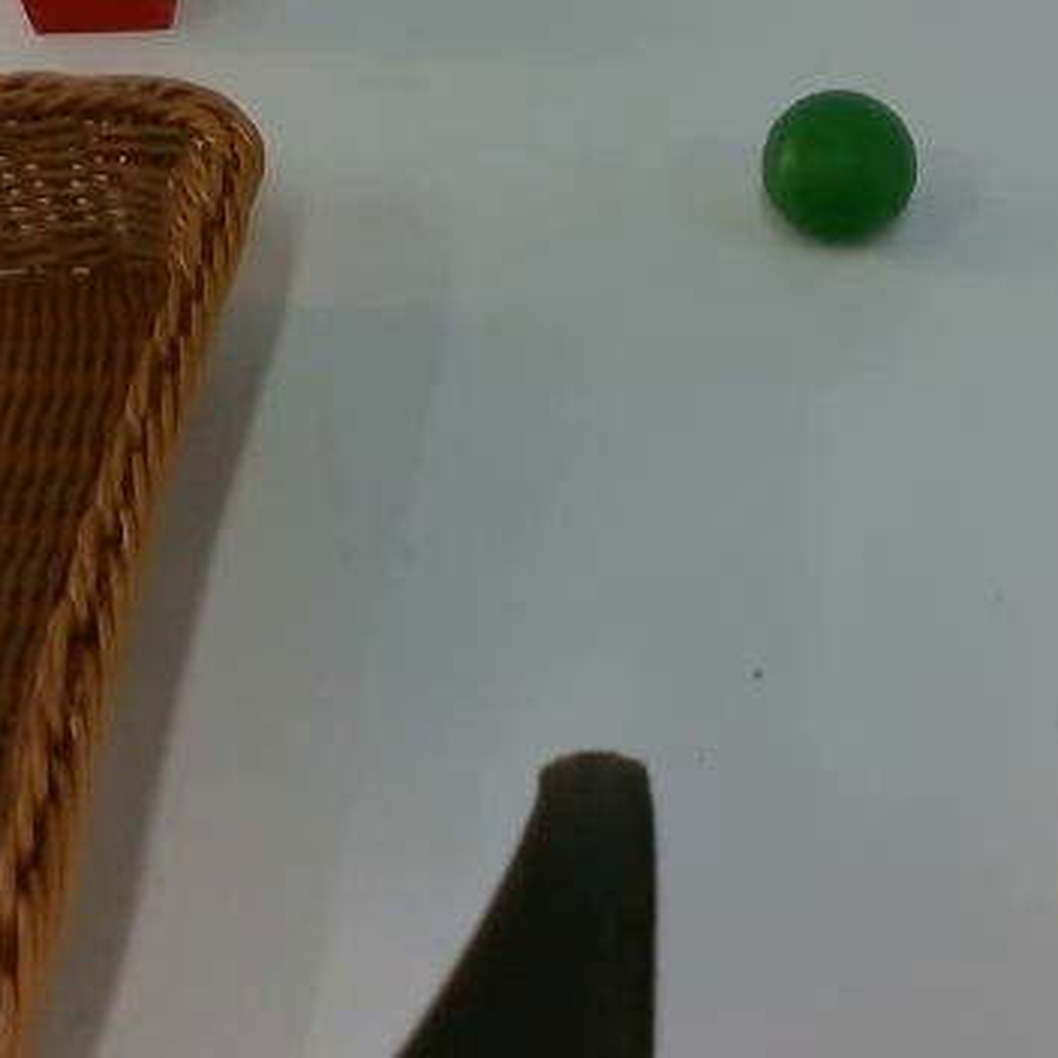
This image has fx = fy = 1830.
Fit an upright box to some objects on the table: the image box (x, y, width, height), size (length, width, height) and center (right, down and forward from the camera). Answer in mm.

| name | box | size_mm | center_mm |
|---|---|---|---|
| green ball | [763, 90, 154, 153] | [42, 28, 40] | [89, -98, 519] |

